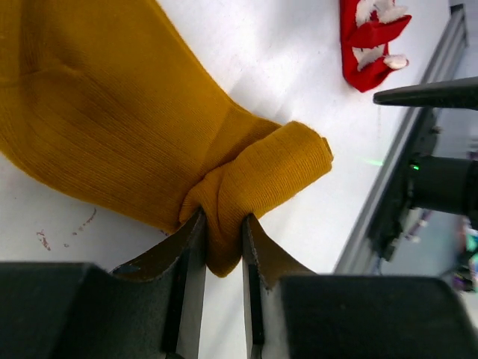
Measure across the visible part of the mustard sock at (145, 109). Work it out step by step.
Real span ≈ 8.4 cm
Edge pixels: (75, 196), (191, 53)
Span in pixels = √((191 - 75)² + (196 - 53)²) = 184 px
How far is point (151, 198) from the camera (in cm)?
13.7
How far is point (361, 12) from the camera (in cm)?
22.6
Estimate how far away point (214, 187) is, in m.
0.14
